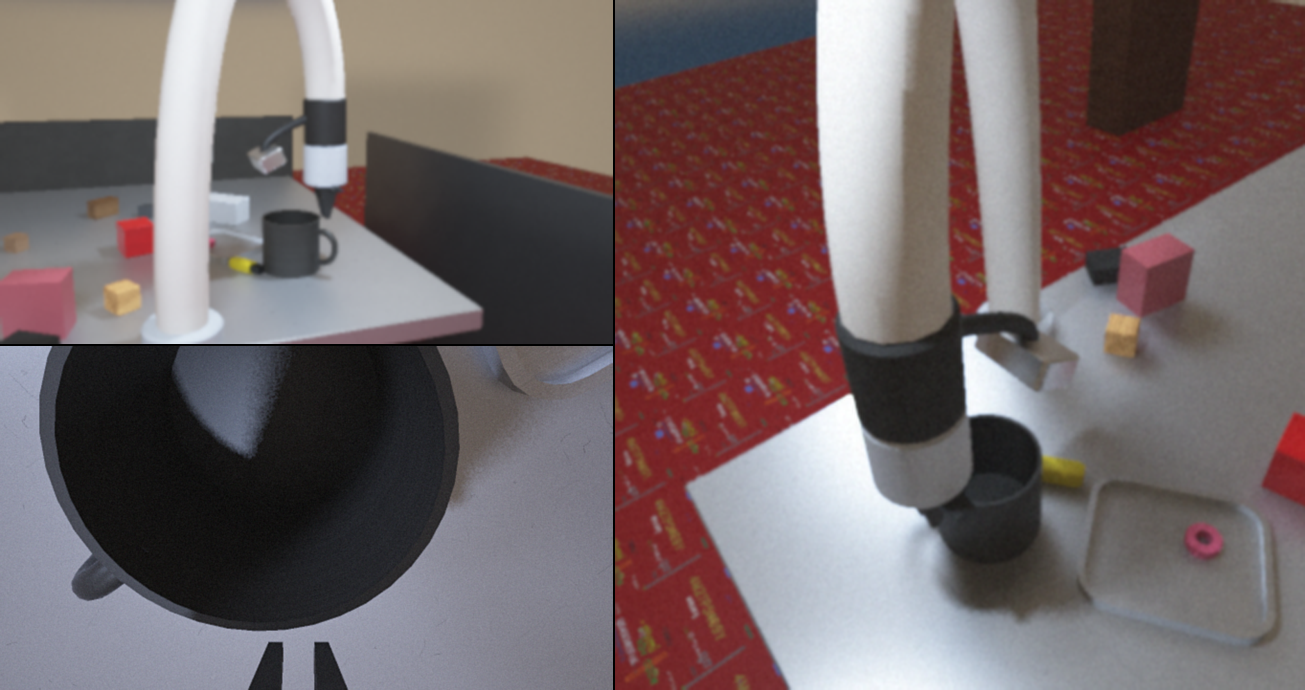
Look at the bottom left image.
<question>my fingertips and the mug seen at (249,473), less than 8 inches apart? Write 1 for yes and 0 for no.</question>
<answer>1</answer>
